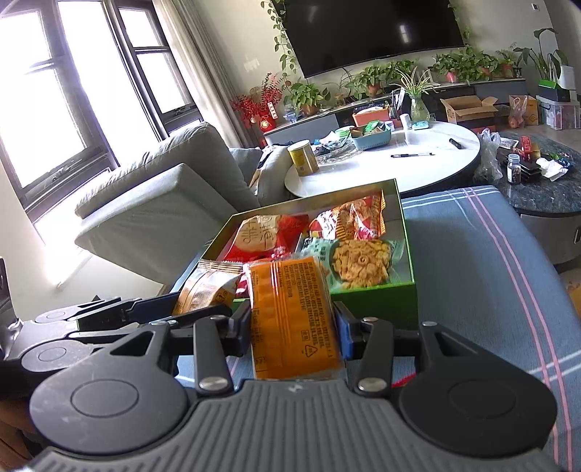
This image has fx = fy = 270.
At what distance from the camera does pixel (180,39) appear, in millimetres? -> About 1691 millimetres from the camera.
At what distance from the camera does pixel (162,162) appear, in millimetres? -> About 599 millimetres from the camera.
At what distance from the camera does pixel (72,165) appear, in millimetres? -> About 999 millimetres from the camera.
